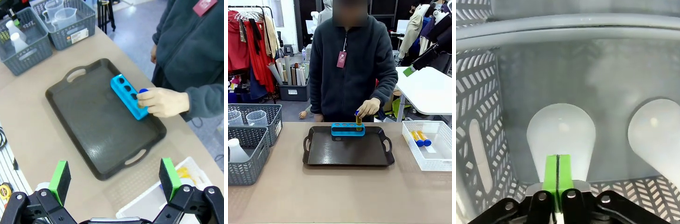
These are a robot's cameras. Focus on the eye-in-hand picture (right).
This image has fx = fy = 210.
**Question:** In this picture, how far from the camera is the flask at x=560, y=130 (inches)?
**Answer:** 9.4 in

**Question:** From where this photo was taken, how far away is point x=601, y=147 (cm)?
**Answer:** 28.3 cm

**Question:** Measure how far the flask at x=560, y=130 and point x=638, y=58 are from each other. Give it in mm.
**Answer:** 125 mm

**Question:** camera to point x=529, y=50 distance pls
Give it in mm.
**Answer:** 232 mm

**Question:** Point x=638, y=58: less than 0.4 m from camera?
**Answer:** yes

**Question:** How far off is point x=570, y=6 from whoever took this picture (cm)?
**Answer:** 21.5 cm

